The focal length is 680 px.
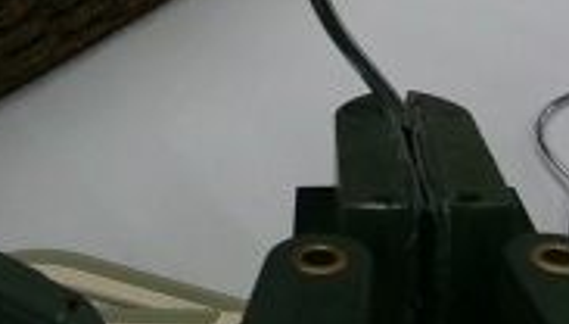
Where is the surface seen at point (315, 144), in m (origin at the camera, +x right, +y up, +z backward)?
(0.012, 0.007, -0.260)

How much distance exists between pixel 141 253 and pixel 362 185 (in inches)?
6.69

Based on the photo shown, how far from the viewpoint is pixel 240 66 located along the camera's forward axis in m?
0.294

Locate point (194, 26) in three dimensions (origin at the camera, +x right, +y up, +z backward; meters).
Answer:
(-0.041, 0.064, -0.316)

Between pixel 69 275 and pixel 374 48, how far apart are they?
0.492 feet

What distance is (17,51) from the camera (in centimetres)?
29.0

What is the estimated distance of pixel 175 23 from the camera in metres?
0.319

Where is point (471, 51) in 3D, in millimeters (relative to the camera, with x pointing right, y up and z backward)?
(79, 47, -278)

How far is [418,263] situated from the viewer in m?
0.085

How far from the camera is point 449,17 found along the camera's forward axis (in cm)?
29.3

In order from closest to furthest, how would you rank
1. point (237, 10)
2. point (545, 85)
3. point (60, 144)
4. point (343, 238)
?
point (343, 238) < point (545, 85) < point (60, 144) < point (237, 10)

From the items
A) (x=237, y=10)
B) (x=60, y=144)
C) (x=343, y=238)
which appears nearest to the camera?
(x=343, y=238)

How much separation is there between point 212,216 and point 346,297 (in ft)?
0.599

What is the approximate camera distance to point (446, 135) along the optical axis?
0.313 ft

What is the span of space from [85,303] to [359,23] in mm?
196

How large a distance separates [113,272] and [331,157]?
87 mm

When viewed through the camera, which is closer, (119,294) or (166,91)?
(119,294)

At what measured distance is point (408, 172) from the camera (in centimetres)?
8.8

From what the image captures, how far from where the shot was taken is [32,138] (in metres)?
0.287

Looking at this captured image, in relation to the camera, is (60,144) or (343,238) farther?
(60,144)

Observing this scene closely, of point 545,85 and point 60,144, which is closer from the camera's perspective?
point 545,85

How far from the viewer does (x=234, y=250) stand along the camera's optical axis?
0.776 feet
